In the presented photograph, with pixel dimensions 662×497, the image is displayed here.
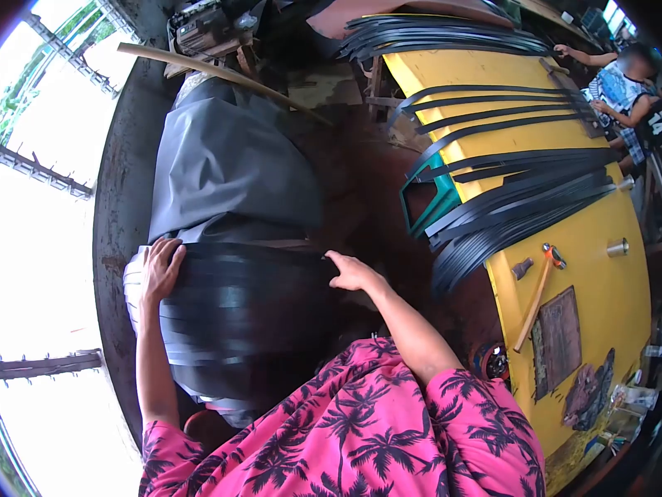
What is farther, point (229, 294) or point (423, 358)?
point (229, 294)

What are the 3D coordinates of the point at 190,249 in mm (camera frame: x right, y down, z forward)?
(-320, -2, 517)

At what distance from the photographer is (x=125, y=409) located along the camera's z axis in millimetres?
475

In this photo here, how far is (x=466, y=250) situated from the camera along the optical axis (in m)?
0.638

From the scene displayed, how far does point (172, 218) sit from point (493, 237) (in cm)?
91.0

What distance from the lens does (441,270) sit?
0.696m

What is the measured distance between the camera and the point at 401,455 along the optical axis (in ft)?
0.561

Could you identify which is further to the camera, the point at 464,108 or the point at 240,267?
the point at 464,108

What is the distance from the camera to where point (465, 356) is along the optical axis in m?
1.227

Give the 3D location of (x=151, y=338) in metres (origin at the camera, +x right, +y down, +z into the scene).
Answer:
(-0.329, 0.160, 0.358)

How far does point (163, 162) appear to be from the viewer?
71.5 centimetres

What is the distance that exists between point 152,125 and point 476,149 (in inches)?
61.10

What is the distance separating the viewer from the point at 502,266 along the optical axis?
59.3 cm

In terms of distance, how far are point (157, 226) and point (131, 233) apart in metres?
0.243

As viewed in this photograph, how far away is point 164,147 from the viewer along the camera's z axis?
2.351ft

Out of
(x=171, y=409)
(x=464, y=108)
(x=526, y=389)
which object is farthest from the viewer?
(x=464, y=108)

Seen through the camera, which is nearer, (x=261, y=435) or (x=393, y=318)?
(x=261, y=435)

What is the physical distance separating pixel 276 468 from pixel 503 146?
3.143ft

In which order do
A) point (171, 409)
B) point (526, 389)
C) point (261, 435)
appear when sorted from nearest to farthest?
point (261, 435)
point (171, 409)
point (526, 389)

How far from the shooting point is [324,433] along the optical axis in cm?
24.4

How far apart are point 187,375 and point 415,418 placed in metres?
0.548

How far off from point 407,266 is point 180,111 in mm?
1266

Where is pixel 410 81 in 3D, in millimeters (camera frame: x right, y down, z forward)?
(282, -599, 736)
